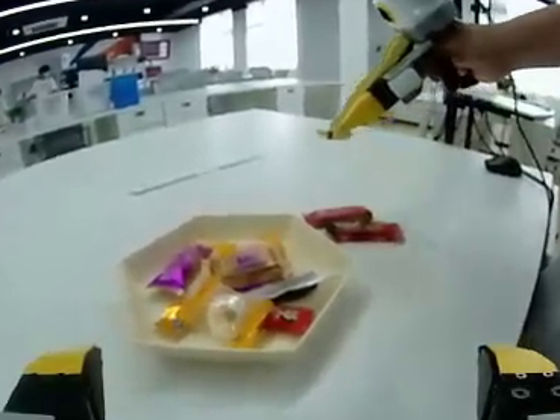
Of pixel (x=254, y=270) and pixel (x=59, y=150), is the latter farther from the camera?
yes
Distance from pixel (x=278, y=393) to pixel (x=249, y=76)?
It's about 482.7 centimetres.
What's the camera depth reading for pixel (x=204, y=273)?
It's 28.8 centimetres away.
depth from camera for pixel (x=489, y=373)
About 8.0 centimetres from the camera.
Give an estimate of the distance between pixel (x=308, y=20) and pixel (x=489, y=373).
Close to 475.8 centimetres.
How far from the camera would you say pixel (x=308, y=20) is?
I'd estimate 395.7 centimetres.
